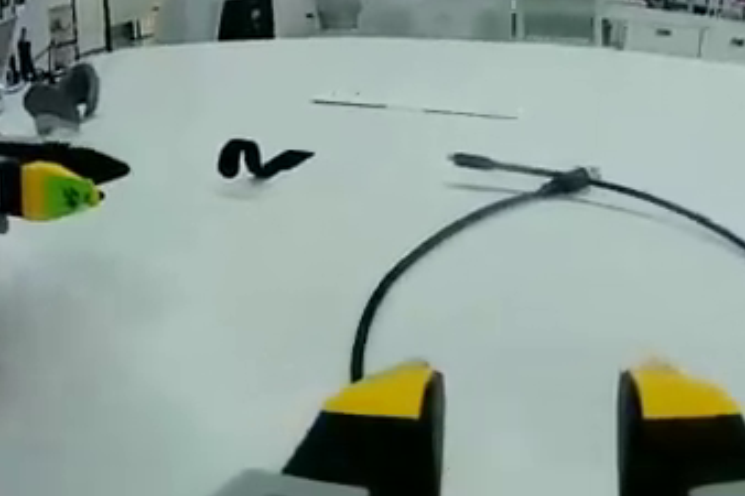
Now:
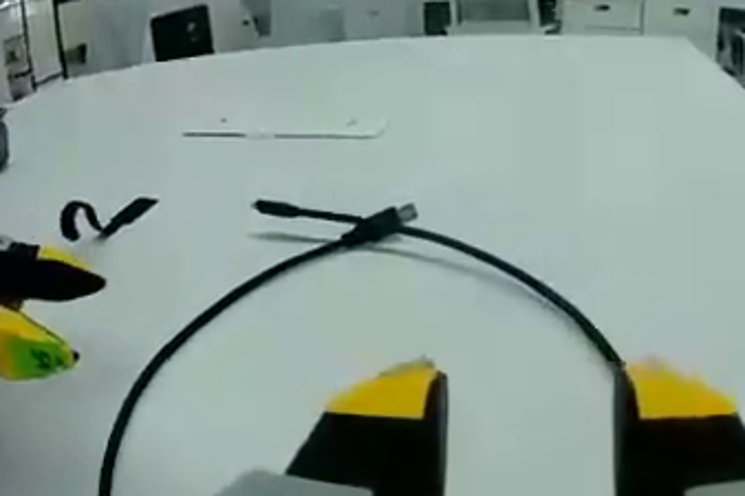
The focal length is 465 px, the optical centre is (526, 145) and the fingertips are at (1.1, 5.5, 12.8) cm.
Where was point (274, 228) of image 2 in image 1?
[468, 179]
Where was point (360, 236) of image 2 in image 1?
[556, 188]
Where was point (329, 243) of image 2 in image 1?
[526, 193]
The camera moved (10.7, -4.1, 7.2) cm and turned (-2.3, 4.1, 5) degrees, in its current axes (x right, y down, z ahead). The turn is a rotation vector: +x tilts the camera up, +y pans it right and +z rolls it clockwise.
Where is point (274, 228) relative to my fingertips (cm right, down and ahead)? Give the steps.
Same point in image 1: (468, 179)
Lens distortion: too large to triangulate
Estimated depth ≈ 30.4 cm
Right of the camera ≈ -18.6 cm
Down from the camera ≈ 6.1 cm
Offset = (right, down, depth) − fingertips = (-18.6, 6.1, 30.4) − (1.1, 5.5, 12.8) = (-19.7, 0.6, 17.6) cm
Between the fingers? no
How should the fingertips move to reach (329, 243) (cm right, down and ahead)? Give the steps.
Same point in image 1: (526, 193)
Lens distortion: too large to triangulate
Estimated depth ≈ 27.8 cm
Right of the camera ≈ -12.8 cm
Down from the camera ≈ 6.3 cm
Offset = (right, down, depth) − fingertips = (-12.8, 6.3, 27.8) − (1.1, 5.5, 12.8) = (-13.9, 0.8, 15.0) cm
Between the fingers? no
